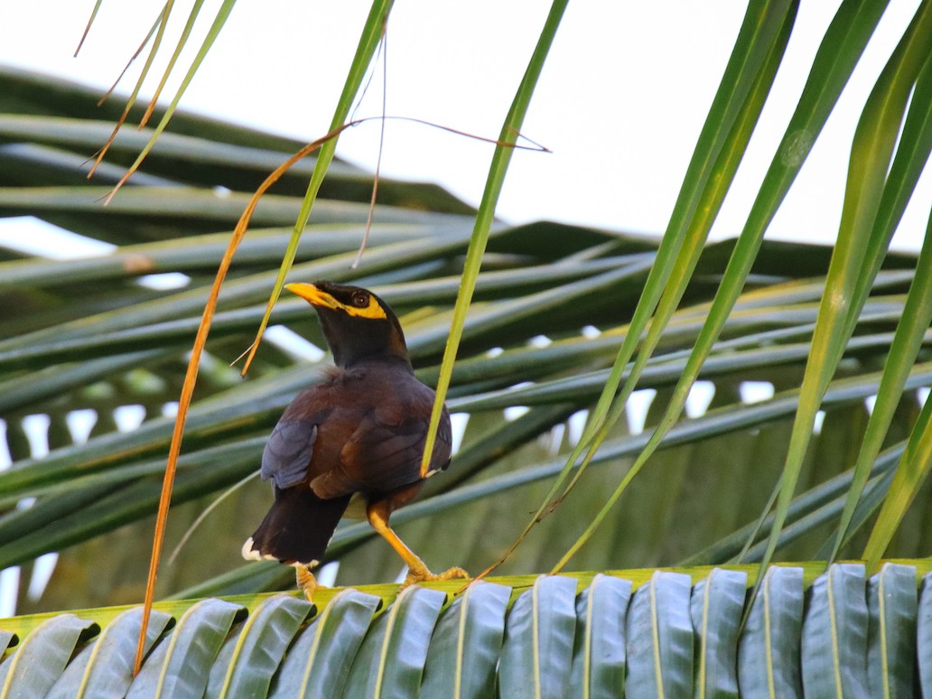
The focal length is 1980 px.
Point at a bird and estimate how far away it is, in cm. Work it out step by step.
Position in the image: (349, 439)
Opposite edges: (310, 600), (375, 296)
Span in pixels = sqrt((375 - 310)**2 + (600 - 296)**2) = 311 px
Physical span ~ 19.0 cm
Depth = focal length * physical span / span in pixels = 1980 * 19.0 / 311 = 121.0 cm
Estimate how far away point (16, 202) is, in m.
1.163
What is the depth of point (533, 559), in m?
1.238
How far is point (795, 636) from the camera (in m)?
0.830
